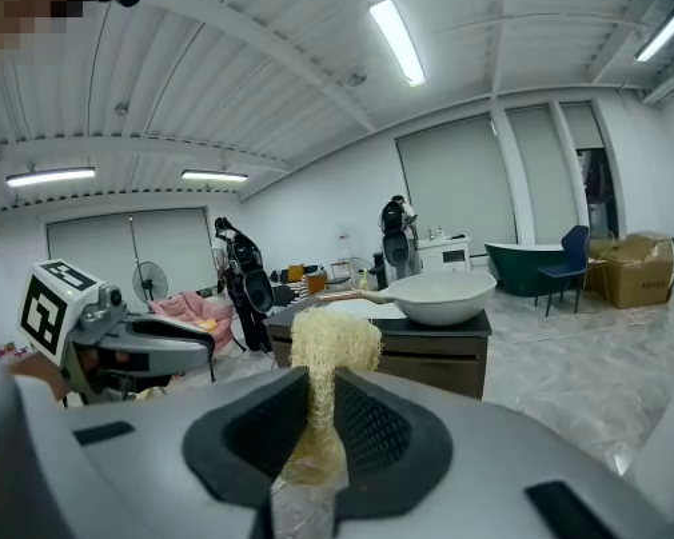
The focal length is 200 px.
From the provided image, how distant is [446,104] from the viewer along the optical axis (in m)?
2.32

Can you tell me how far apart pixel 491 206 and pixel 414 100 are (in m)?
1.94

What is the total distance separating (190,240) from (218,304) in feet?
9.20

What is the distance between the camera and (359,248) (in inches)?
143.29

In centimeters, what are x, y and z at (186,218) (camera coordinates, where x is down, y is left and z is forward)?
(-117.5, 338.2, 378.9)

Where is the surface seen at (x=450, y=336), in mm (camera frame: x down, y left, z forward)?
(169, -289, 464)

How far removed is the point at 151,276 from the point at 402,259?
13.974ft

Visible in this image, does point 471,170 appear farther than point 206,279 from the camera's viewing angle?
No

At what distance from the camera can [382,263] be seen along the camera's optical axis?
94.4 centimetres

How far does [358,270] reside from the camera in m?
3.58

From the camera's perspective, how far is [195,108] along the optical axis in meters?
1.65

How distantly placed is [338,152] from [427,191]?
1.80 meters

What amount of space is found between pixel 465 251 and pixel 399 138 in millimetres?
2170

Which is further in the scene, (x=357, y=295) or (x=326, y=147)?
(x=326, y=147)

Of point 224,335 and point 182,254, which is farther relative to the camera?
point 182,254

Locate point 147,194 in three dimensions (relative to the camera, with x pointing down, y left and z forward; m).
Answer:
(-1.584, 3.883, 3.024)

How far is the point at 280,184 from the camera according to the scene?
4.25m

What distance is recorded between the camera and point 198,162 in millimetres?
2796

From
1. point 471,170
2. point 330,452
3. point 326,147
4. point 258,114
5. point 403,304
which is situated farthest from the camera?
point 326,147

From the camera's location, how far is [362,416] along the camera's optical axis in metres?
0.08

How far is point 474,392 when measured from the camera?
0.45 m

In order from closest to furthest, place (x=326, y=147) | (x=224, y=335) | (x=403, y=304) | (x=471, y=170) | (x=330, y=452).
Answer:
(x=330, y=452) < (x=403, y=304) < (x=224, y=335) < (x=471, y=170) < (x=326, y=147)

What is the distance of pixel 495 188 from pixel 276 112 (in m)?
3.30
